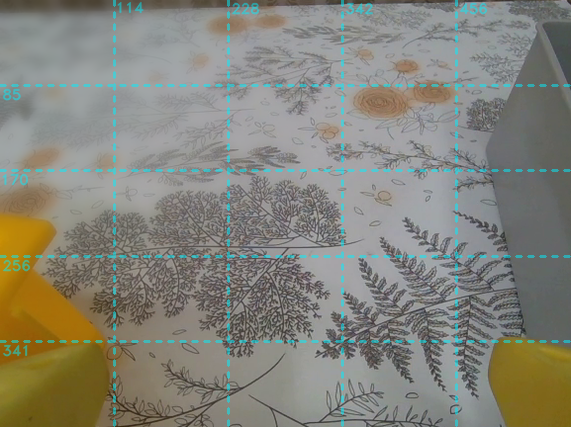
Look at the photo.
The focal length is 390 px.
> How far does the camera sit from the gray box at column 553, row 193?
149 mm.
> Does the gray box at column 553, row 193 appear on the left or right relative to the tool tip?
Right.
